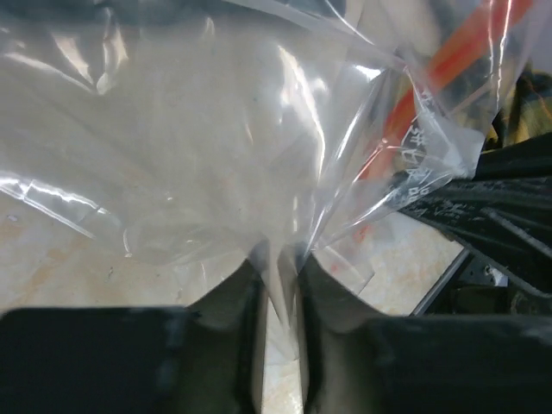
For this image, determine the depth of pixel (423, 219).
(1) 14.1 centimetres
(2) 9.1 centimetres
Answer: (1)
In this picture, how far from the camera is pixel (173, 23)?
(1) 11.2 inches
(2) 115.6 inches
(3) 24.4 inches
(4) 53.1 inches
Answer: (1)
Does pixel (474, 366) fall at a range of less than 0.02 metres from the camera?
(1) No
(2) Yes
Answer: (1)
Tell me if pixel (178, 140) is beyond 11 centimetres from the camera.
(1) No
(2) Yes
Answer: (2)
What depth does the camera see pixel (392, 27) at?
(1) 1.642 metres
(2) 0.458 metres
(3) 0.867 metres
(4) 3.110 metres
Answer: (2)
